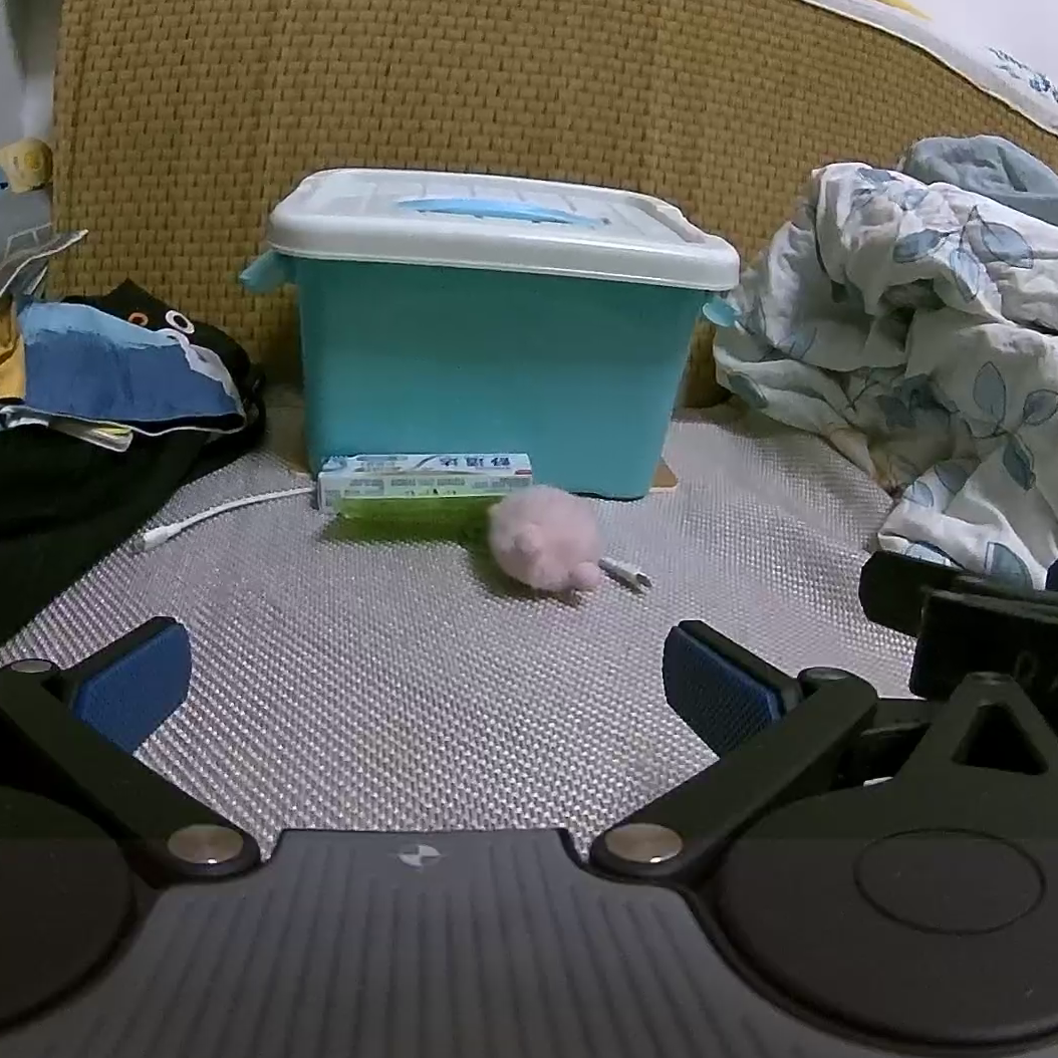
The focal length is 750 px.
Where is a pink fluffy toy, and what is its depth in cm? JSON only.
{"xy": [544, 530], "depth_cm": 33.9}
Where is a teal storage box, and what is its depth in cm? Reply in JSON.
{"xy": [472, 312], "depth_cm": 40.1}
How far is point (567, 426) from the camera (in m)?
0.44
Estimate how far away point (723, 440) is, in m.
0.56
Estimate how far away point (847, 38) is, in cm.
58.4
